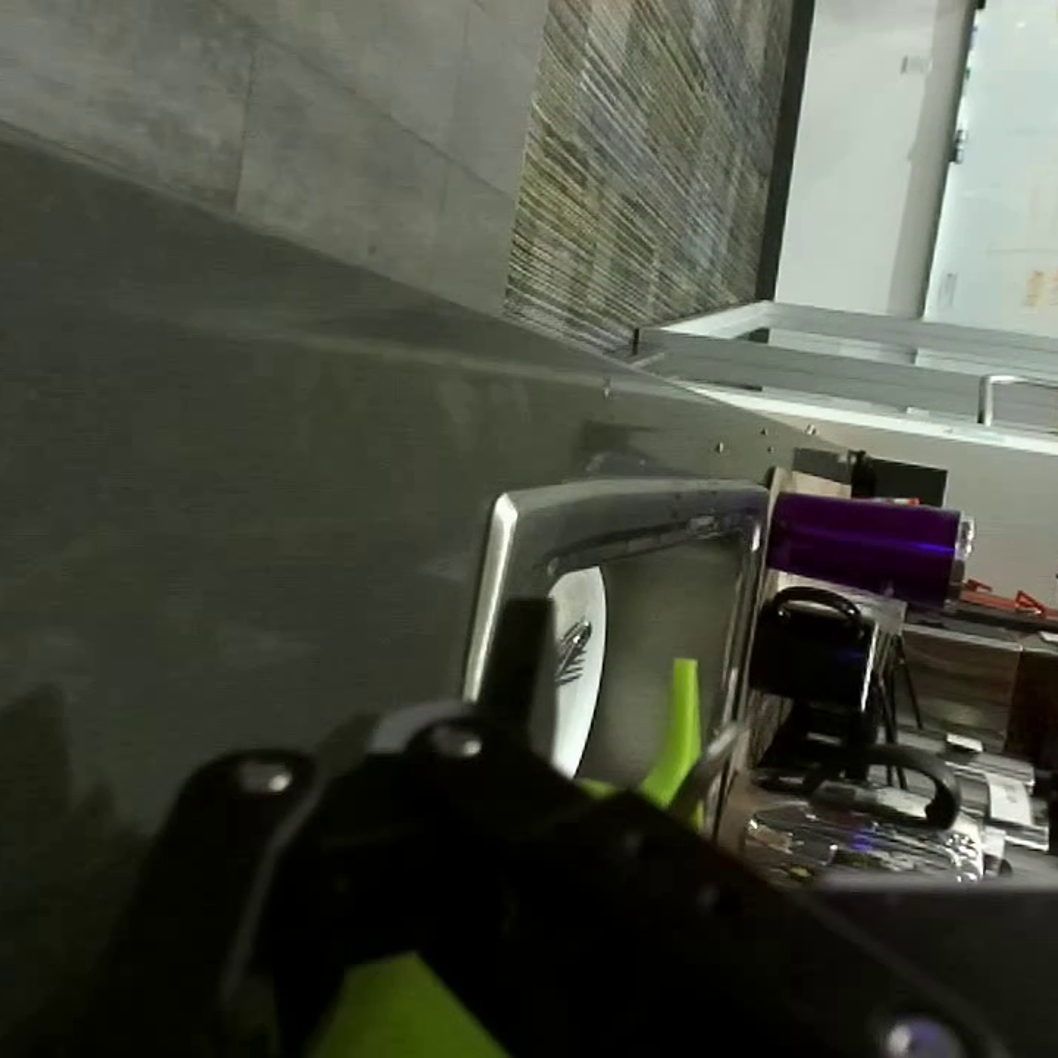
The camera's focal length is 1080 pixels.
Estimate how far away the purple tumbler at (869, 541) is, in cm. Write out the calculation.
Real span ~ 7.4 cm
Edge pixels: (864, 590), (875, 501)
Span in pixels = sqrt((875 - 864)**2 + (590 - 501)**2) = 90 px
Distance = focal length * real span / span in pixels = 1080 * 7.4 / 90 = 88.8 cm
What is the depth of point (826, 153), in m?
5.007
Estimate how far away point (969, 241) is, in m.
4.896
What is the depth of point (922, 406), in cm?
316.6
